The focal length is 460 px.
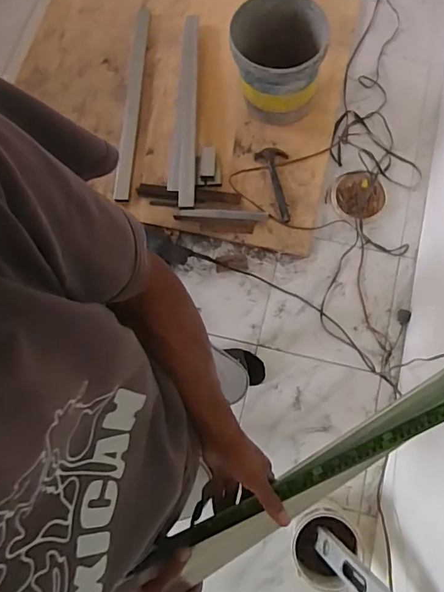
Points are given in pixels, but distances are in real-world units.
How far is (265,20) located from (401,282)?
0.95m

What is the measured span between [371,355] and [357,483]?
1.206 ft

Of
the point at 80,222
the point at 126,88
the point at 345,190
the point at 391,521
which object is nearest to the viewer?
the point at 80,222

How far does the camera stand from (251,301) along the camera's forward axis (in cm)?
147.5

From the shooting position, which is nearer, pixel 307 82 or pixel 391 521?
pixel 391 521

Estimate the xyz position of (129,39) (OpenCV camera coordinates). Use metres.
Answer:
(-0.332, -0.938, 1.645)

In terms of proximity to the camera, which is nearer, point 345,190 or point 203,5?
point 345,190

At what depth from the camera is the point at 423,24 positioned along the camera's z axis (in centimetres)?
155.4

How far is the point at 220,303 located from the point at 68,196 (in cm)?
120.1

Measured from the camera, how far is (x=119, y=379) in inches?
15.37

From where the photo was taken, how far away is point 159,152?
1604 millimetres

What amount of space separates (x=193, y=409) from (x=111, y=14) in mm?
1665

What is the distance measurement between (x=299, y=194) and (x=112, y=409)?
4.090ft

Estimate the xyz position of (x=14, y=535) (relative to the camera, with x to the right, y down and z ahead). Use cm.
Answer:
(-12.8, 14.9, 31.9)

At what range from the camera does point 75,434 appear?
36.1 centimetres

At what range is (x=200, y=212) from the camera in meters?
1.50

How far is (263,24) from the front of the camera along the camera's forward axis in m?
1.40

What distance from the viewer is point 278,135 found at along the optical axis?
155.8 centimetres

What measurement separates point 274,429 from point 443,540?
564 millimetres

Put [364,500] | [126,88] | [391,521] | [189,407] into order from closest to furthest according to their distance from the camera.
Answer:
[189,407], [391,521], [364,500], [126,88]

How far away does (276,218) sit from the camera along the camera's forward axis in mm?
1490

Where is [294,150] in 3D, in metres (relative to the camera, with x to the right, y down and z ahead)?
(0.253, -0.509, 1.536)

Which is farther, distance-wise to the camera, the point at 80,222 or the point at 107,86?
the point at 107,86
